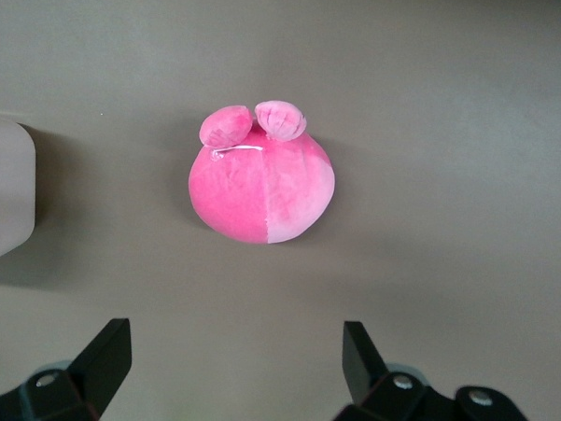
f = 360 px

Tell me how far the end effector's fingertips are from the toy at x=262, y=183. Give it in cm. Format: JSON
{"answer_cm": 26.1}
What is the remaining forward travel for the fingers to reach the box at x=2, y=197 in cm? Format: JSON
{"answer_cm": 30.4}
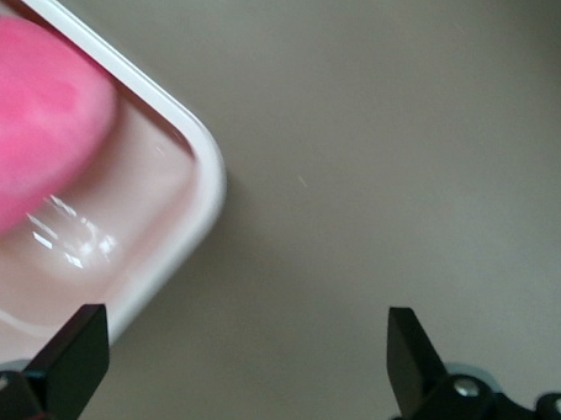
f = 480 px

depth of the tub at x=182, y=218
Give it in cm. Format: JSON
{"answer_cm": 34.5}
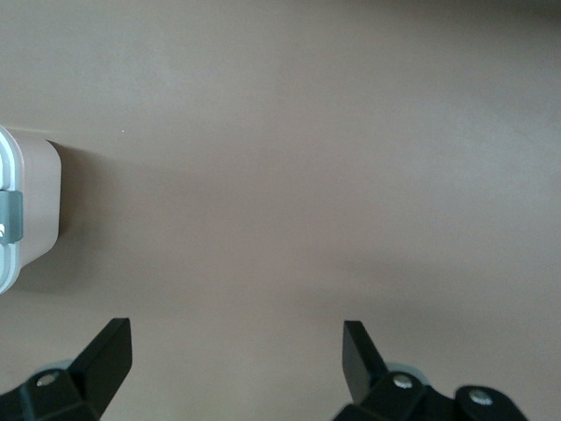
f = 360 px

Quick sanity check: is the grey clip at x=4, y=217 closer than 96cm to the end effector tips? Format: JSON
{"answer": true}
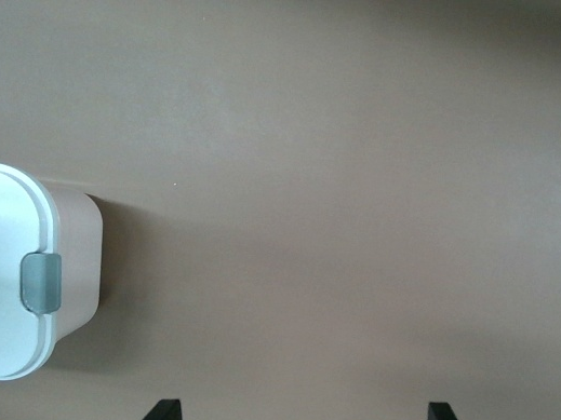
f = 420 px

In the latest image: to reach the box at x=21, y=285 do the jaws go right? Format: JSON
{"answer": false}
